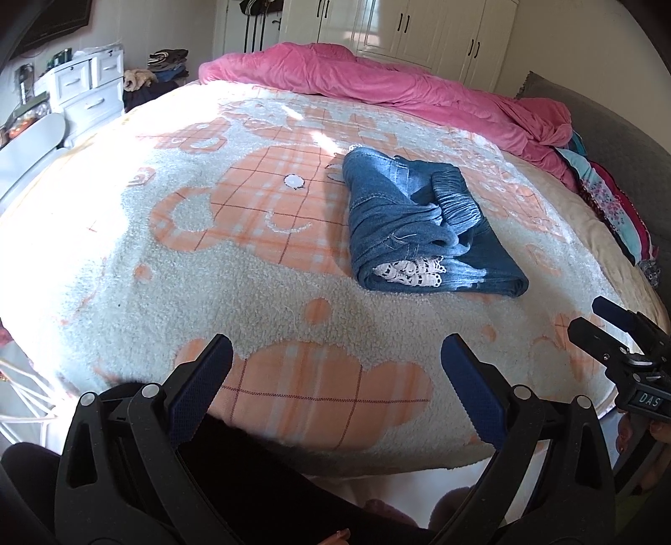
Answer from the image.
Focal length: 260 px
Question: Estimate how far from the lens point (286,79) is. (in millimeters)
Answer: ~663 millimeters

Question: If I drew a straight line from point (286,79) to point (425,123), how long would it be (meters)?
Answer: ~0.461 meters

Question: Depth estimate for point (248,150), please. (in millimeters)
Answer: ~330 millimeters

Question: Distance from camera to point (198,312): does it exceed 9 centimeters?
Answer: yes

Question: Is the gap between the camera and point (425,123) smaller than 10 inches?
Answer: no

